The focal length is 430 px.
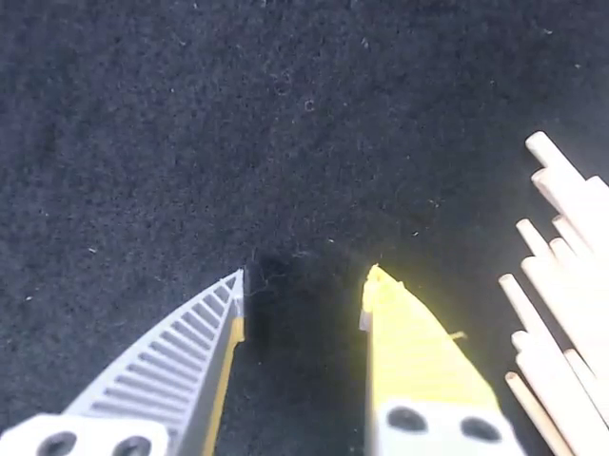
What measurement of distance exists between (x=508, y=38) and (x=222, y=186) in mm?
100

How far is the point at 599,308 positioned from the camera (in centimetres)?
12.6

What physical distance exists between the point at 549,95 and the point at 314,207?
0.269ft

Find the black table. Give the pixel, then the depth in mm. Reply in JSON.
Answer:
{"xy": [191, 114], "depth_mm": 132}

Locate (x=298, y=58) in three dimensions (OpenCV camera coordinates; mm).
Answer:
(1, -50, 133)

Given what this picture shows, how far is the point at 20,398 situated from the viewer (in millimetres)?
133

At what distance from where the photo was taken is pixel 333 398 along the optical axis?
13.7cm

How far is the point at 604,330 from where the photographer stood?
0.410 ft

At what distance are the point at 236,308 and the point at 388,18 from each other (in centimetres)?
9.8

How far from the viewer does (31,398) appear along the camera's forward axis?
0.134m

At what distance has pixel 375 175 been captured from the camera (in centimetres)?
13.5

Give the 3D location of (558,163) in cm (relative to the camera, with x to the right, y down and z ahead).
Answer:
(8.3, -1.8, 13.6)

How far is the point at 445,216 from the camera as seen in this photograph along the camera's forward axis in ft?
0.448

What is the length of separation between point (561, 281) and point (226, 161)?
0.360ft

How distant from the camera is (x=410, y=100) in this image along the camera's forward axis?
13.5 cm
